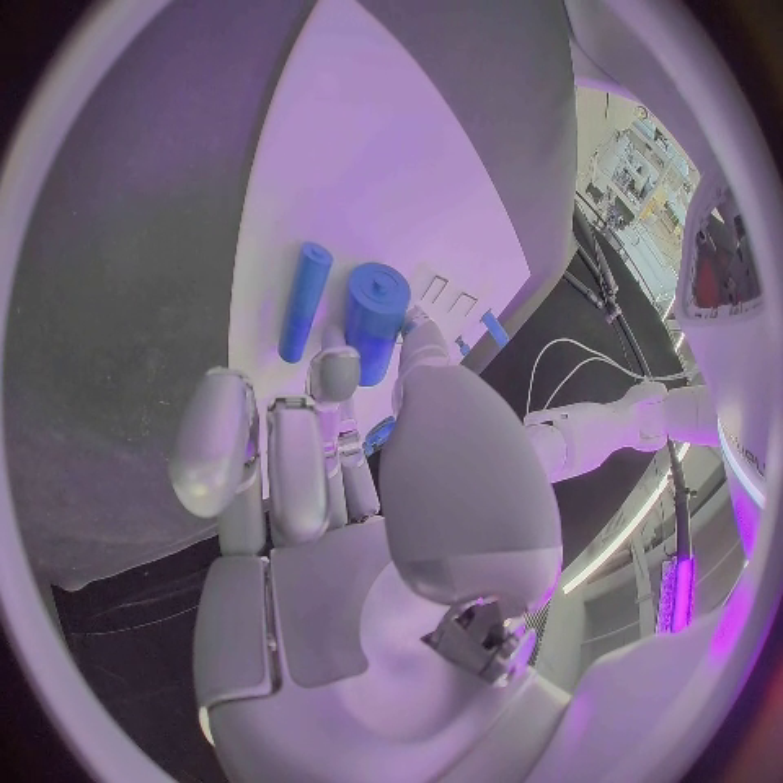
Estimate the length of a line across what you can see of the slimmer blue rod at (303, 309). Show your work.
Real span: about 5.0 cm
Edges: (291, 363), (318, 245)
Span in the image = sqrt((318 - 291)^2 + (363 - 245)^2) = 121 px
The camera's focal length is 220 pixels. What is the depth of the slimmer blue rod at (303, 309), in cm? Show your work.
Depth = focal length * real span / span in the image = 220 * 5.0 / 121 = 9.1 cm
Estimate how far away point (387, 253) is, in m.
0.115
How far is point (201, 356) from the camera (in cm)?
9.1
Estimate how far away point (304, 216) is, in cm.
7.5
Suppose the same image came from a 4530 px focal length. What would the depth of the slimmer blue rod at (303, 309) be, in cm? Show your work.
Depth = focal length * real span / span in the image = 4530 * 5.0 / 121 = 187.2 cm
